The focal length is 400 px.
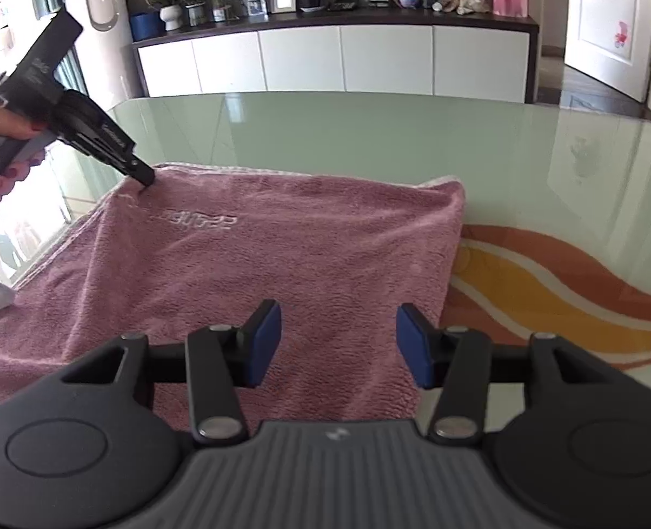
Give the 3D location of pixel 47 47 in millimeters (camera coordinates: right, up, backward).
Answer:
(-213, 154, -215)

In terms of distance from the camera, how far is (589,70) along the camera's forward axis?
1.941m

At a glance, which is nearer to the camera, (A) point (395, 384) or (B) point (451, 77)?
(A) point (395, 384)

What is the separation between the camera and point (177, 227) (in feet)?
1.041

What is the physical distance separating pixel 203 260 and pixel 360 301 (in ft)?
0.396

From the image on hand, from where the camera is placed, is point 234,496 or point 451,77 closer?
point 234,496

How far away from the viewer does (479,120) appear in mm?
437

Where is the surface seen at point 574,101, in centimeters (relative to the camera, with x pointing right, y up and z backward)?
(130.0, 81.8, -167.8)

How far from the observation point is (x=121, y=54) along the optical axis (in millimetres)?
1862

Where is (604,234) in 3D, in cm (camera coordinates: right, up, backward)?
(22.4, 1.8, -26.8)

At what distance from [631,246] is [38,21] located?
2.704 metres

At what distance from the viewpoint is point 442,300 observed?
9.08 inches

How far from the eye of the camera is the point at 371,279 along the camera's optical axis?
0.253m

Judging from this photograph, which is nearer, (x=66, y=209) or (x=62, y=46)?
(x=62, y=46)

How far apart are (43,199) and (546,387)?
1.803 feet

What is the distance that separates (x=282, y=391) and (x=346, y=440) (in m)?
0.155

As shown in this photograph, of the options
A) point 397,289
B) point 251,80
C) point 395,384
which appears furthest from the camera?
point 251,80

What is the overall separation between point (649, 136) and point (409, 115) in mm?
331

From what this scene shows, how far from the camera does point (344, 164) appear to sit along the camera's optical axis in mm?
387

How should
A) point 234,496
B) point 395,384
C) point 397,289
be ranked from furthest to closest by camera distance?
point 397,289, point 395,384, point 234,496

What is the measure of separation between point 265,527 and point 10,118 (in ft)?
1.024

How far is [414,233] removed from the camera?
273mm

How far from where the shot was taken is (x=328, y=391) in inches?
7.99
